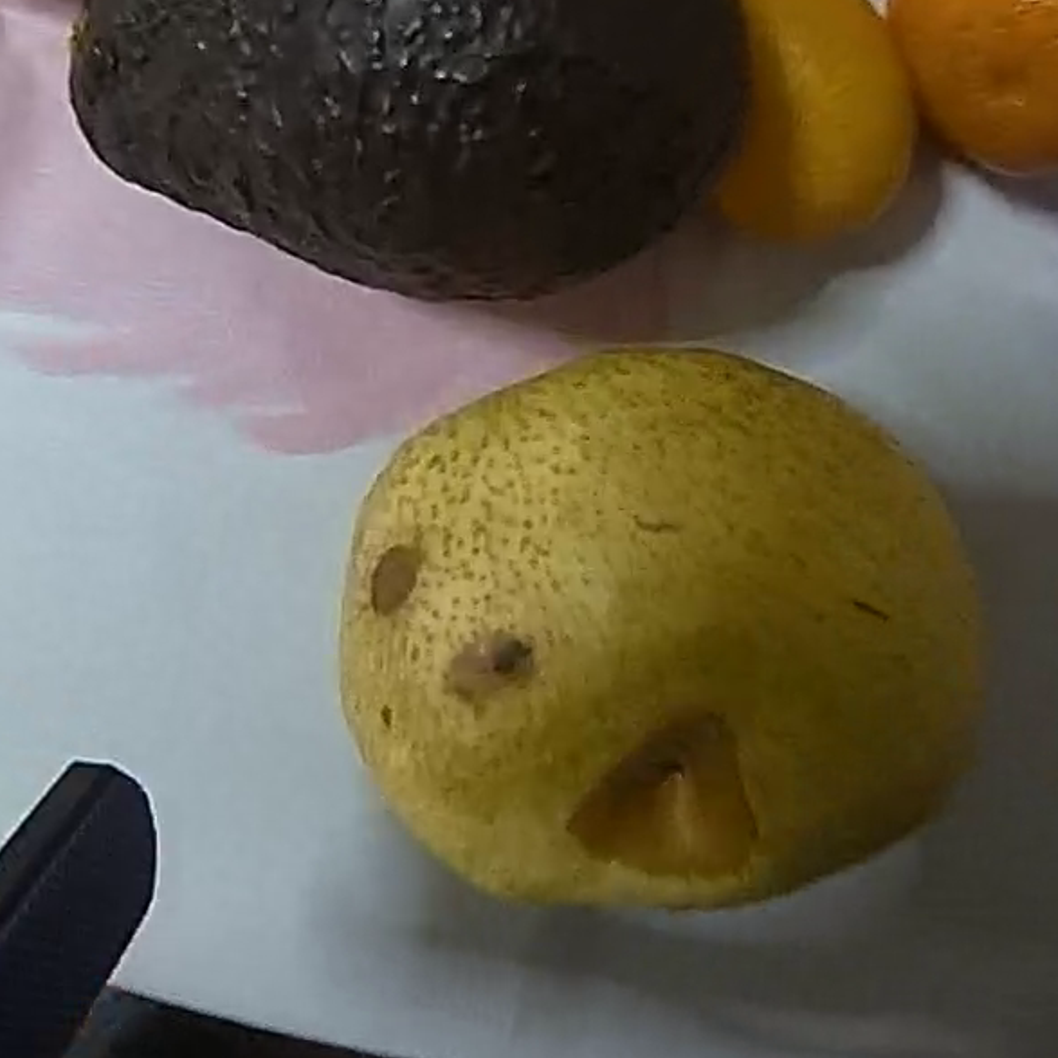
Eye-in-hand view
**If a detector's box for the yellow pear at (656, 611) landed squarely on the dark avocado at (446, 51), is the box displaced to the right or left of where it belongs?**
left

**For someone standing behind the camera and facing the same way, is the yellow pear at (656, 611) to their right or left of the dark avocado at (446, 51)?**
right

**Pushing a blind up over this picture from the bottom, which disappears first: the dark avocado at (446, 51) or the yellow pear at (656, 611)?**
the yellow pear

